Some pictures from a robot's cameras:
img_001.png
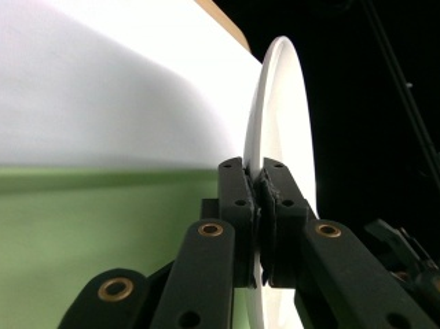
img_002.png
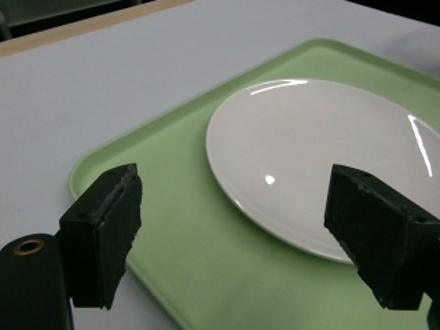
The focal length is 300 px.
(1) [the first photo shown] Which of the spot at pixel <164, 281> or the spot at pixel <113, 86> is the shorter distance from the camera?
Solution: spot at pixel <164, 281>
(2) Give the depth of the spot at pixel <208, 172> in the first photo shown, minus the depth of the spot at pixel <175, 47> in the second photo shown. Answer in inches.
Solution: -6.0
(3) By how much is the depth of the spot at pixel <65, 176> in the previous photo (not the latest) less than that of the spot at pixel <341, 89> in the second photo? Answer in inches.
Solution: 6.9
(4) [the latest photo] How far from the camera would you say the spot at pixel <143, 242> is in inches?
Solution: 7.7
